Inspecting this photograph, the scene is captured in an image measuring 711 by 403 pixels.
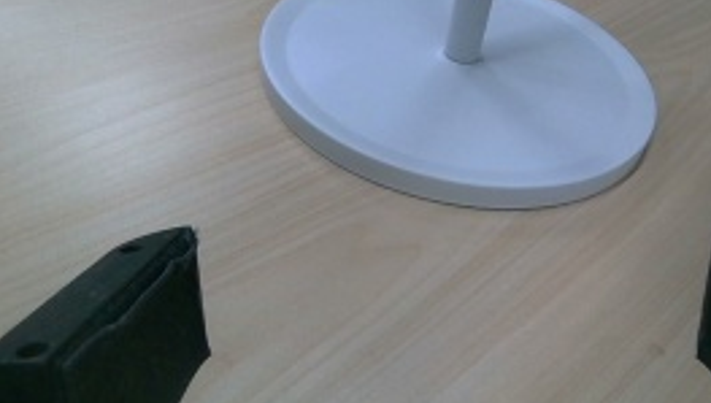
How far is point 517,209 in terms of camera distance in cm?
24.8

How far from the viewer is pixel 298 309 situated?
20.4 cm

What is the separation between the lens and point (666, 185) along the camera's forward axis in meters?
0.270

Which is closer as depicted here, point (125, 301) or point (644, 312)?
point (125, 301)

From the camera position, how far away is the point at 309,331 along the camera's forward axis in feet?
0.648

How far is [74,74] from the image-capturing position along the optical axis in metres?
0.287

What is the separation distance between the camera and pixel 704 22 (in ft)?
1.315

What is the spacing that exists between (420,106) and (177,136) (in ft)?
0.361

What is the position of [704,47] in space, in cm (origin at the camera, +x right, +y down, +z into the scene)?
(23.2, -10.3, 37.6)

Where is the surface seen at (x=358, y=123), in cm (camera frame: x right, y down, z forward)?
(0.2, -3.5, 26.2)

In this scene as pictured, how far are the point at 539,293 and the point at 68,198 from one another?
0.598ft

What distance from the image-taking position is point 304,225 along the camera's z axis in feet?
0.758

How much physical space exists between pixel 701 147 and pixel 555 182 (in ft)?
0.359

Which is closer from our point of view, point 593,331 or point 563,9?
point 593,331

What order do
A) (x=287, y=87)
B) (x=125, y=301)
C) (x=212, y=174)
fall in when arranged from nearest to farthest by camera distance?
(x=125, y=301) → (x=212, y=174) → (x=287, y=87)

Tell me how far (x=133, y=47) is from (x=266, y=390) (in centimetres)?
20.4

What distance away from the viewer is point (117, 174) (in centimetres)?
24.2

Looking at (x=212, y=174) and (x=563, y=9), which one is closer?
(x=212, y=174)

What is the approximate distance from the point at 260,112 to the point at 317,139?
1.47 inches

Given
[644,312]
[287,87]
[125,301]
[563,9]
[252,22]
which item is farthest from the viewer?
[563,9]

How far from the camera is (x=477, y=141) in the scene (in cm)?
26.1

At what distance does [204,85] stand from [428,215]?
13.0 cm

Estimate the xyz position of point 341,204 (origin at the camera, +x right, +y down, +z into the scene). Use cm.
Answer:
(-0.5, 0.1, 24.2)
